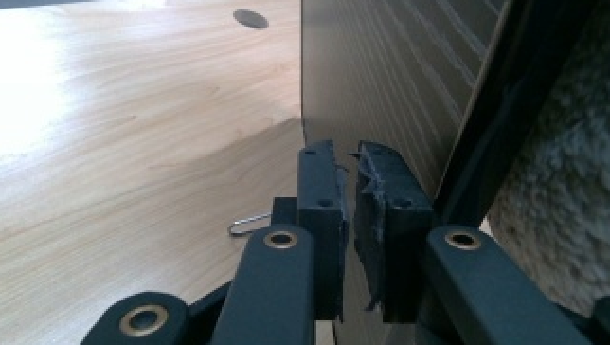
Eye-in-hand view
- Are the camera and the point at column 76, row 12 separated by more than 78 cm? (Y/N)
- N
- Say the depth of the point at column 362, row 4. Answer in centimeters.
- Somewhere near 17.0 cm.
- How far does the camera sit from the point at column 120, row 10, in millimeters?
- Around 468 mm.
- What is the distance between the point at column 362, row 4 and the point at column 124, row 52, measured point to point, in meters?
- The distance is about 0.328 m.
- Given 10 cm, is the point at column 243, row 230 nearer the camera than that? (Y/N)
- N
